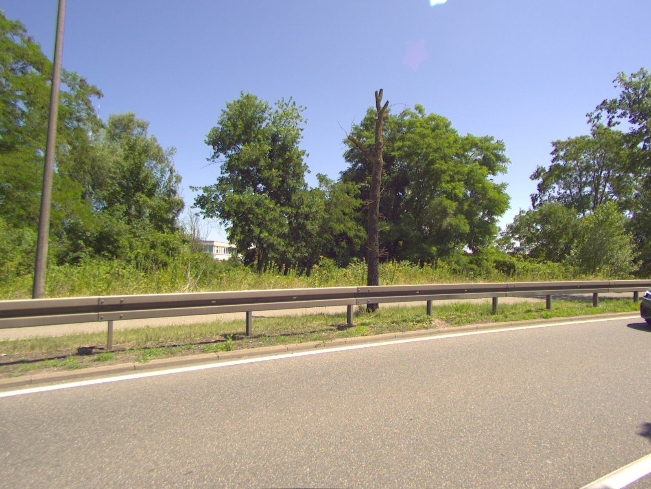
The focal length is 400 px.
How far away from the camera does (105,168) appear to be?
23.4 metres

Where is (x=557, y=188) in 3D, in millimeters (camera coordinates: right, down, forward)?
(23657, -5485, 42324)

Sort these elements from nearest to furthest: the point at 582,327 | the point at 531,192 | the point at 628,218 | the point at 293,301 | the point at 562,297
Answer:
the point at 293,301, the point at 582,327, the point at 562,297, the point at 628,218, the point at 531,192

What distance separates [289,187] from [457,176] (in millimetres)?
11234

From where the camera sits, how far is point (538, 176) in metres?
41.6

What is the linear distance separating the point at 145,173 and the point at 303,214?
8932 millimetres

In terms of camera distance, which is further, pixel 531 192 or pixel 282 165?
pixel 531 192

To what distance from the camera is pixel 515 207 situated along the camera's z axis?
107ft

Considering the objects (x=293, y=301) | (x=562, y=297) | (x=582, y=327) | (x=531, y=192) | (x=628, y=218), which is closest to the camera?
(x=293, y=301)

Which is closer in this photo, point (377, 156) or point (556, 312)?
point (377, 156)

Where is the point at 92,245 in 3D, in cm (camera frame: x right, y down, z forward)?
(-1157, 4, 1935)

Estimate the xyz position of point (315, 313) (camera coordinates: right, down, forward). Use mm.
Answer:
(-222, 1345, 8130)

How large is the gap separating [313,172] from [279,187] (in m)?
4.27

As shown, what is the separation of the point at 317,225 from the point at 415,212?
780 cm

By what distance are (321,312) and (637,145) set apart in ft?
48.7

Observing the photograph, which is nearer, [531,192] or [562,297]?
[562,297]

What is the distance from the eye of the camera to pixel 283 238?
20578 millimetres

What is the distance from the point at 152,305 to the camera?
17.1 feet

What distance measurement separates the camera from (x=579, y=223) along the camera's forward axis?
2554 cm

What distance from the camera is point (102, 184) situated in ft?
75.0

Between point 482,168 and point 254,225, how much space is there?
14387 mm

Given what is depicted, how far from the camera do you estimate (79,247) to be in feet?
62.2

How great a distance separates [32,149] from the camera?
1567cm
